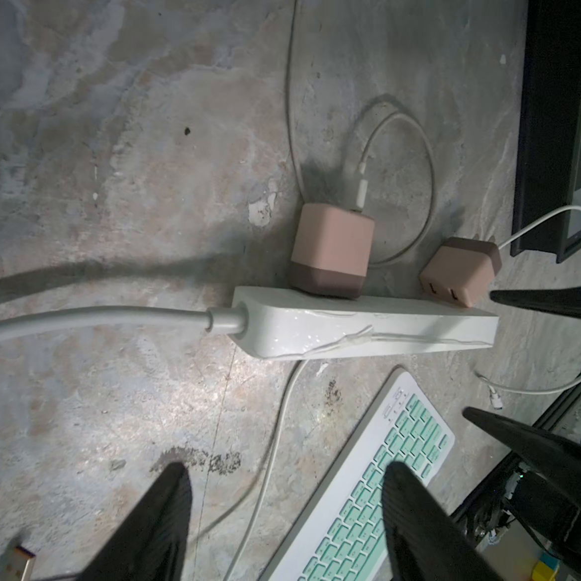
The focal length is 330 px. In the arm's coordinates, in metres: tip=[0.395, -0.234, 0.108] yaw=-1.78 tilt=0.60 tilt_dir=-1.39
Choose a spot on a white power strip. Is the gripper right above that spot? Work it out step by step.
White power strip: at (355, 325)
Going straight down, the gripper lands at: (184, 349)
Offset right in the picture ≈ 0.083 m
Offset up in the picture ≈ 0.007 m
Picture right, in the arm's axes = (cos(yaw), sin(yaw)) = (cos(-1.78), sin(-1.78)) = (-0.208, -0.978)
Picture up, in the arm's axes = (-sin(yaw), cos(yaw)) = (0.978, -0.208)
Move = offset right × picture right + offset up × picture up = 0.083 × (-0.208, -0.978) + 0.007 × (0.978, -0.208) = (-0.010, -0.083) m
New position = tip + move = (0.395, -0.234) + (-0.010, -0.083) = (0.385, -0.317) m
Length of the move = √((-0.010)² + (-0.083)²) = 0.084 m
Lined up (within 0.02 m)? 0.084 ≥ 0.02, so no
